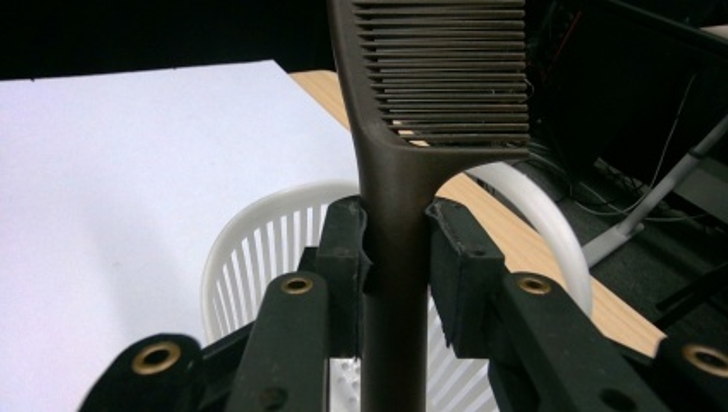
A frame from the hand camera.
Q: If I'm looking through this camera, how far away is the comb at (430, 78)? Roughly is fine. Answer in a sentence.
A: The estimated depth of the comb at (430, 78) from the camera is 4 inches.
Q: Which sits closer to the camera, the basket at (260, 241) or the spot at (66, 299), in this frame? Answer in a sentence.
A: Comparing how far the basket at (260, 241) and the spot at (66, 299) are from the camera, the nearer is the basket at (260, 241).
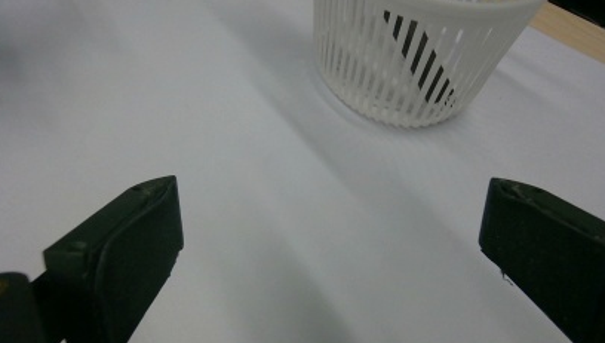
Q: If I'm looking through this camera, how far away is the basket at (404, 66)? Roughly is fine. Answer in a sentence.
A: The estimated depth of the basket at (404, 66) from the camera is 7 inches.
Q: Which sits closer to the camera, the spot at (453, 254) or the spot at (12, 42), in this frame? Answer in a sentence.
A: Comparing how far the spot at (453, 254) and the spot at (12, 42) are from the camera, the nearer is the spot at (453, 254).
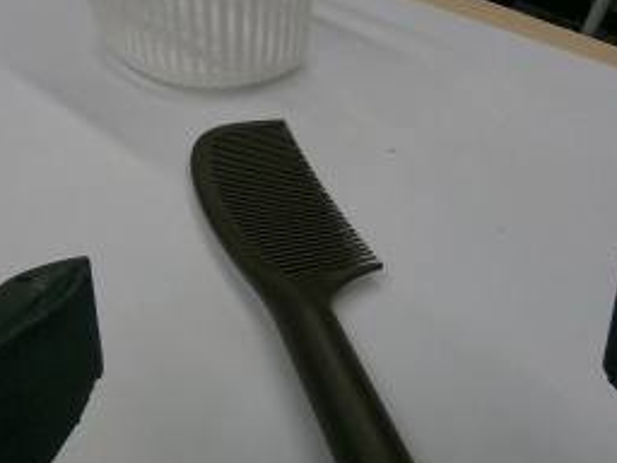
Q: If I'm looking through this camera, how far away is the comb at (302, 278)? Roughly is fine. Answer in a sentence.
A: The estimated depth of the comb at (302, 278) from the camera is 7 inches.
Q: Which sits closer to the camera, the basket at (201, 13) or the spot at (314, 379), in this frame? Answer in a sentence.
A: Comparing how far the basket at (201, 13) and the spot at (314, 379) are from the camera, the nearer is the spot at (314, 379).
